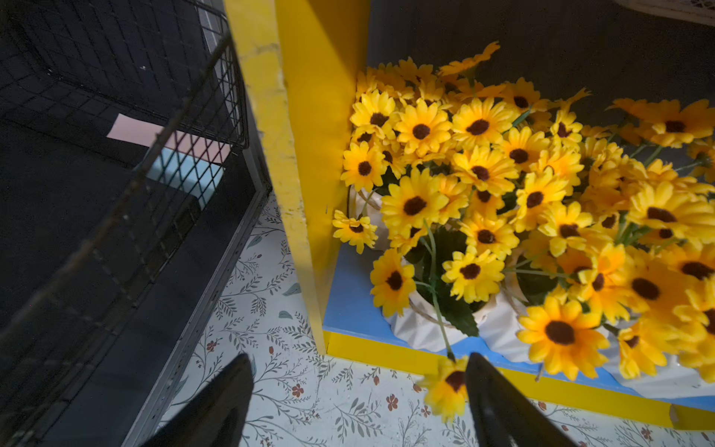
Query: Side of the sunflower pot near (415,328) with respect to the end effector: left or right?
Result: Right
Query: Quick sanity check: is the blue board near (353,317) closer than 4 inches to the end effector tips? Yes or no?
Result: No
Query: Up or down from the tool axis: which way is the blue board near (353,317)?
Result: Down
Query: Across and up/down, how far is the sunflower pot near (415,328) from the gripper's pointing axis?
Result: Right by 2.0 inches; down by 3.5 inches
